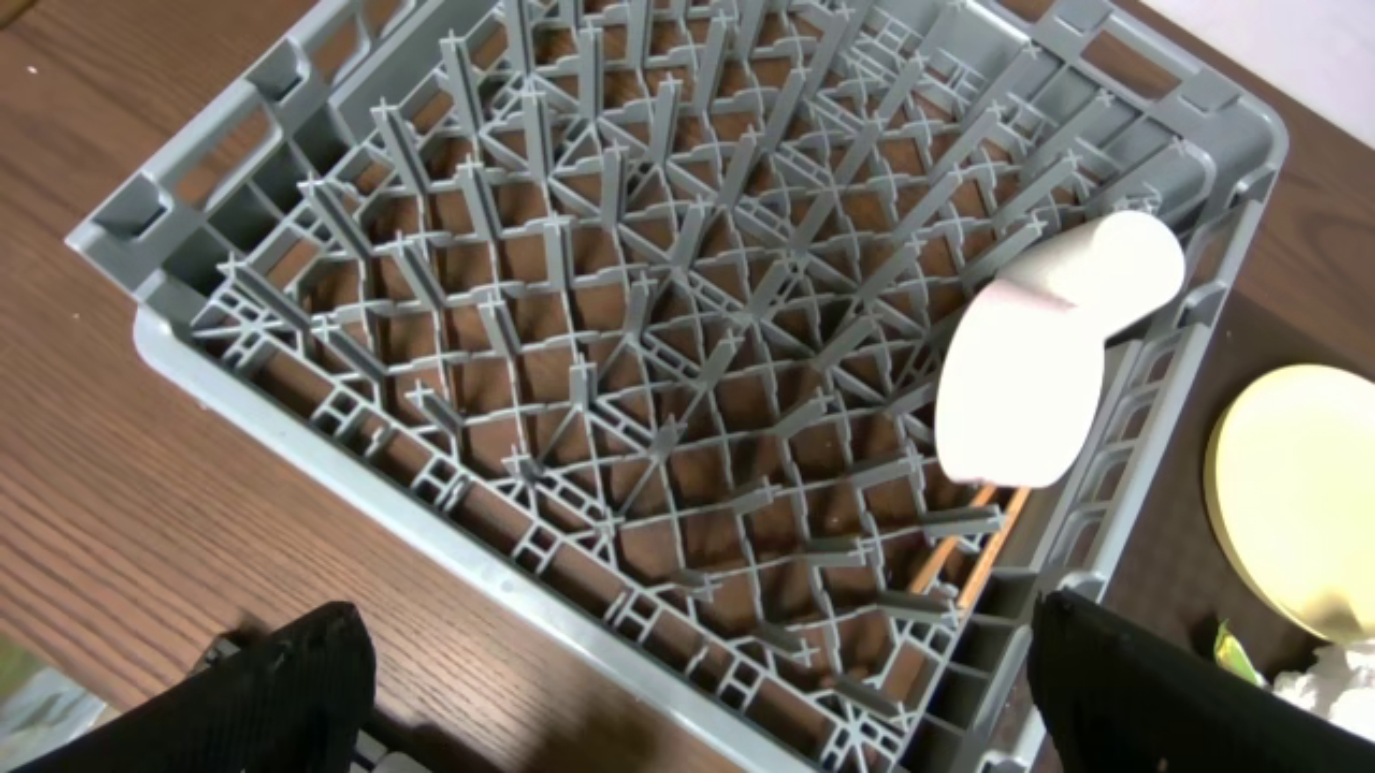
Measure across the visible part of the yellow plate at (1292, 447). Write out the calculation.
True size ~ 16.8 cm
Opposite edges: (1290, 368), (1290, 617)
Size in the image = 617 - 368 = 249 px
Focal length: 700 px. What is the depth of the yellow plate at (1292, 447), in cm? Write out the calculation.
Distance from the camera = focal length * true size / size in the image = 700 * 16.8 / 249 = 47.2 cm
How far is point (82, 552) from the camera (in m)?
0.36
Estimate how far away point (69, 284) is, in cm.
39.5
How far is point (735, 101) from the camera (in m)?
0.47
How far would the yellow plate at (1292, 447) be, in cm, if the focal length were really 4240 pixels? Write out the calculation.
Distance from the camera = focal length * true size / size in the image = 4240 * 16.8 / 249 = 286.1 cm
